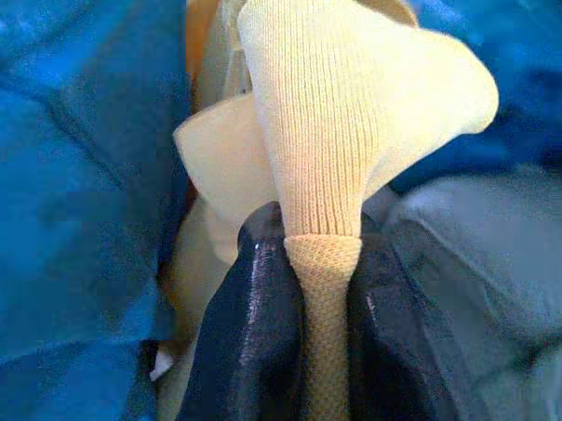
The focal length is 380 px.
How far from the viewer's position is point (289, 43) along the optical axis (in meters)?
0.090

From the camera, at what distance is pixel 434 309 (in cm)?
6.7

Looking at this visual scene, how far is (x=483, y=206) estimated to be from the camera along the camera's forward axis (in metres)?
0.422

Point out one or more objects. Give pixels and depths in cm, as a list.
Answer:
- yellow garment (350, 103): 8.2 cm

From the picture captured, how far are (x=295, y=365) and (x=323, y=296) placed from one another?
1.3 cm

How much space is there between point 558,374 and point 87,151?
410mm

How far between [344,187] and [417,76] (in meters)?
0.048

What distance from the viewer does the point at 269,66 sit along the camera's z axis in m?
0.090

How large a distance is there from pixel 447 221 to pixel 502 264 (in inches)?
3.02

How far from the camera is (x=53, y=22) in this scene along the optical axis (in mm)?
158

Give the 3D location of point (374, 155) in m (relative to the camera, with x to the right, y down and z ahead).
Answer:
(0.020, -0.012, 0.081)

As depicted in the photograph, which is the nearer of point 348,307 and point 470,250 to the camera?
point 348,307

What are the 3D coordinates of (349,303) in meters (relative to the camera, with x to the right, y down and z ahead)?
(0.012, 0.016, 0.068)

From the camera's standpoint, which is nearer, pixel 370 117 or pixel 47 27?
pixel 370 117

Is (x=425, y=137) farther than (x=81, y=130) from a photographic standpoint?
No

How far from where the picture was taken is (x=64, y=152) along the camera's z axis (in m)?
0.176

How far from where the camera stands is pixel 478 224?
409 millimetres

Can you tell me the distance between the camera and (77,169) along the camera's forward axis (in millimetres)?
183
